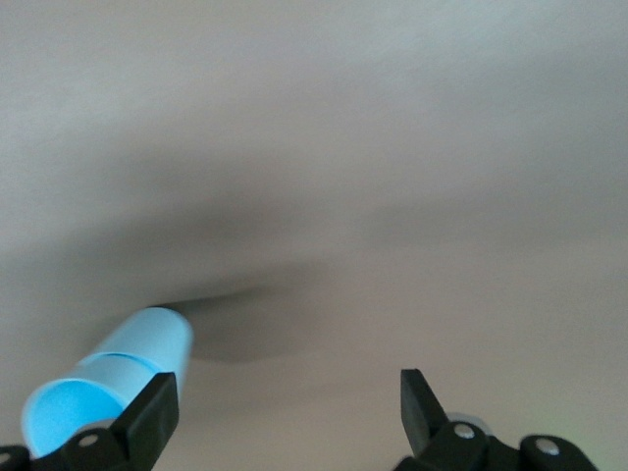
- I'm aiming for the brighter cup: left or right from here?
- left
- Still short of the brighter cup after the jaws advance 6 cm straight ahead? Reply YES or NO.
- YES
